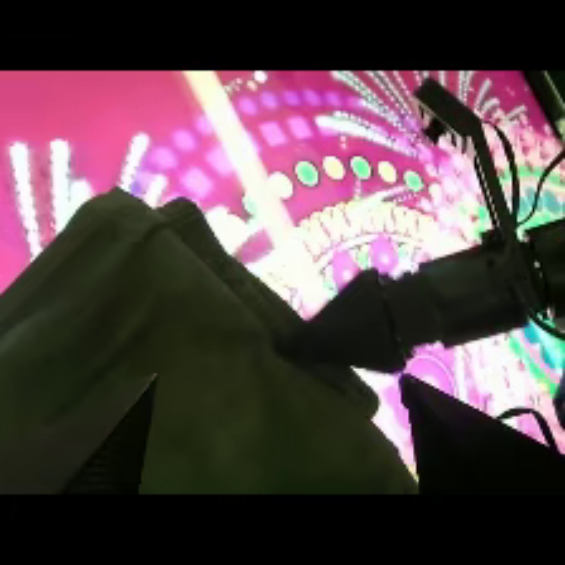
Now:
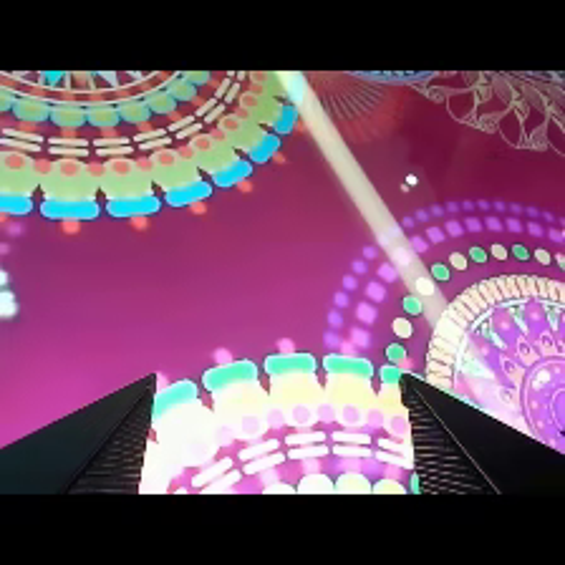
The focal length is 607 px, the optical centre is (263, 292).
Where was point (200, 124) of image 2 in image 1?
out of view
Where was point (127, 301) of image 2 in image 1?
out of view
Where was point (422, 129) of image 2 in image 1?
out of view
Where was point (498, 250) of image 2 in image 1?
[344, 169]
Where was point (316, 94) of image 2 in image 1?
out of view
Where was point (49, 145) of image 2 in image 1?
out of view
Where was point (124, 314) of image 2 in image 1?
out of view
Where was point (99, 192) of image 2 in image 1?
out of view
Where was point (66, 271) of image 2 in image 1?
out of view
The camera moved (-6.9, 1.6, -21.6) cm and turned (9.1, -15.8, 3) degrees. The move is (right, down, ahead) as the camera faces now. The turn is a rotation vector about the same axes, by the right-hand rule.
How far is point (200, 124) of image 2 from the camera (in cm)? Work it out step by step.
Match in image 1: out of view, so can't triangulate
Depth by eye ≈ 68.2 cm
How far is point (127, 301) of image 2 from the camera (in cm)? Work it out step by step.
Match in image 1: out of view, so can't triangulate
Depth by eye ≈ 55.0 cm
